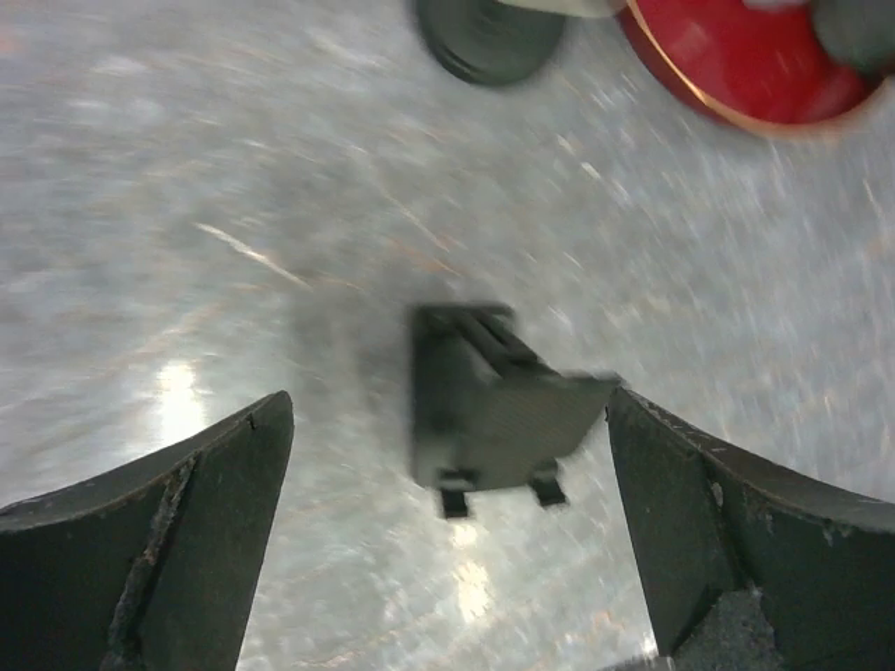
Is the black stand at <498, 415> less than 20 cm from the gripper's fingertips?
yes
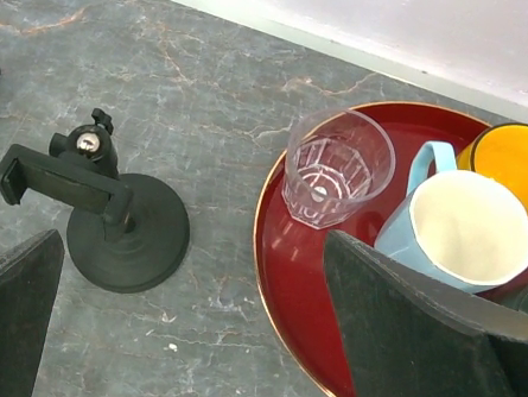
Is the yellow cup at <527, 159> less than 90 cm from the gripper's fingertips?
yes
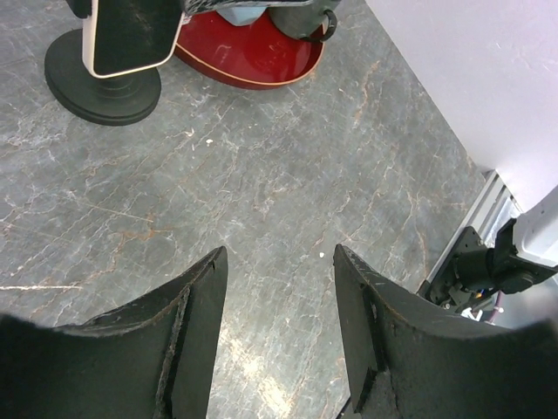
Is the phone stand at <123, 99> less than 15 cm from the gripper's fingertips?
no
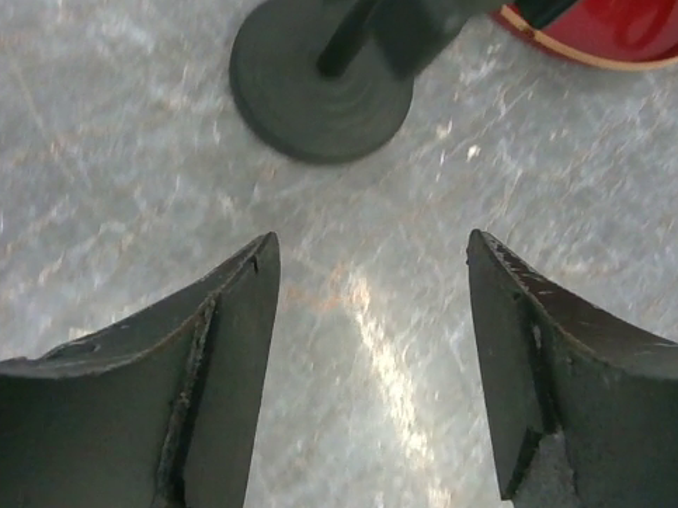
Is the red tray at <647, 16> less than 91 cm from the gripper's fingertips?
yes
